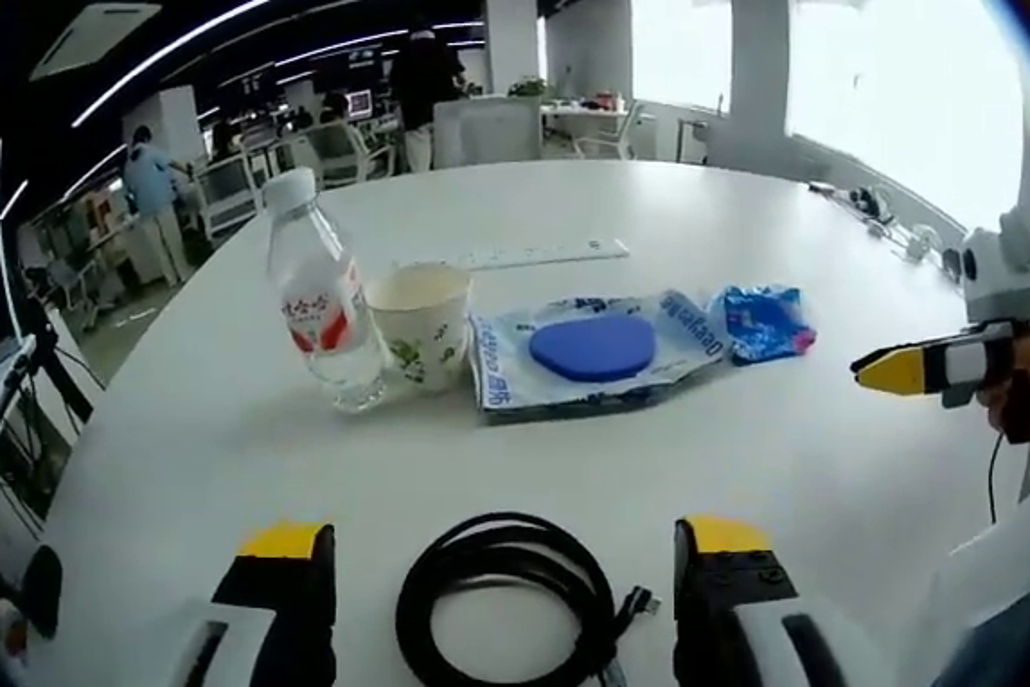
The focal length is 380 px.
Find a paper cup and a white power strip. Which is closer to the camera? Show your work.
Paper cup: at (403, 295), depth ≈ 25.9 cm
White power strip: at (586, 250), depth ≈ 46.0 cm
Compare the depths: 25.9 < 46.0
Closer: paper cup
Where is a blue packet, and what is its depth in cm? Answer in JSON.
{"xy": [766, 322], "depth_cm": 31.9}
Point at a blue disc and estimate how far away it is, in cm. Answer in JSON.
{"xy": [610, 346], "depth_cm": 29.9}
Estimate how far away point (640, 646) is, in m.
0.141
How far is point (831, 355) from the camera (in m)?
0.291
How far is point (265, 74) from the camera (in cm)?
205.5
